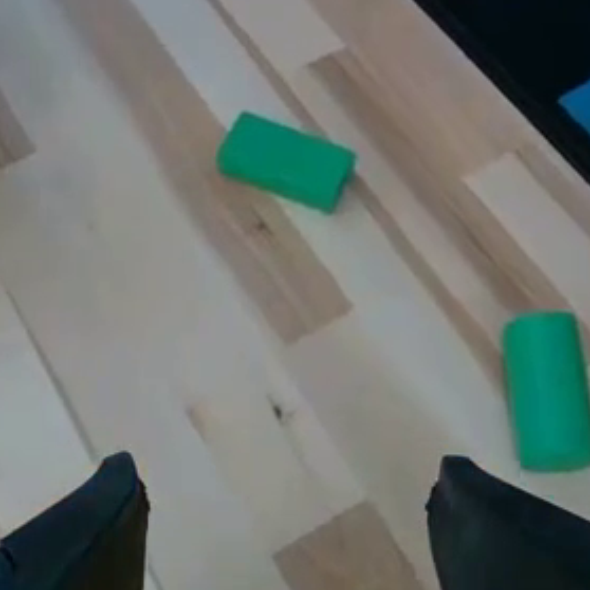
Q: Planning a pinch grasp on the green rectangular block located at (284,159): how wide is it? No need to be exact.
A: 3cm.
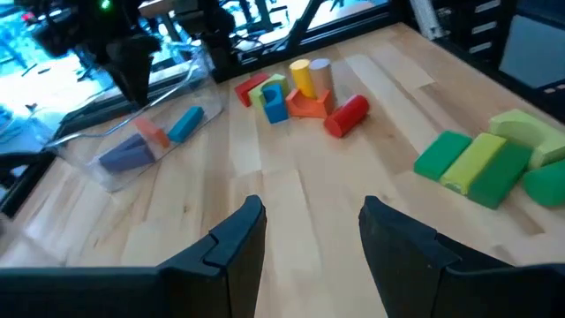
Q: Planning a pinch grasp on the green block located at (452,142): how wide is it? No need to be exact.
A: 3cm.
